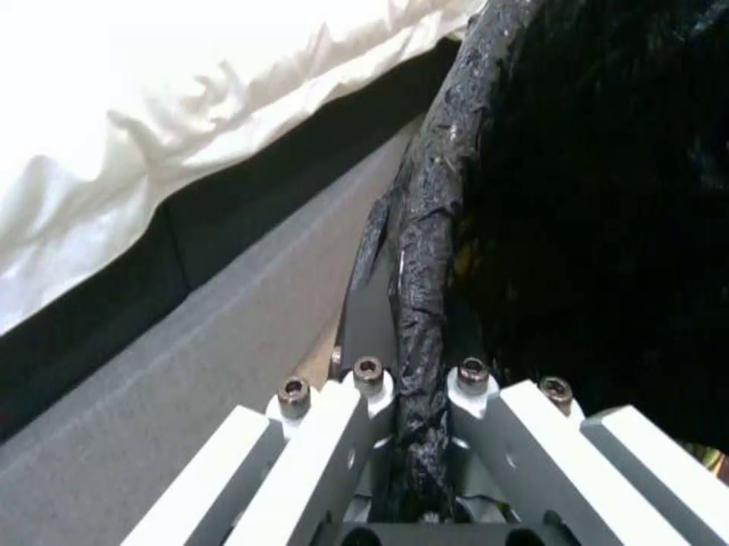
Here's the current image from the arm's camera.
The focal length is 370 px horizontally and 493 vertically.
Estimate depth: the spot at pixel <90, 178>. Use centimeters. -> 26.2 cm
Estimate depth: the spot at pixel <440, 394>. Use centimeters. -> 9.1 cm
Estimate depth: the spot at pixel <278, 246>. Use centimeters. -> 51.1 cm
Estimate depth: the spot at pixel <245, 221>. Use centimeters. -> 46.1 cm
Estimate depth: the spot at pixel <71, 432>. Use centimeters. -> 34.2 cm
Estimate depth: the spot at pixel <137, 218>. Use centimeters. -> 31.4 cm
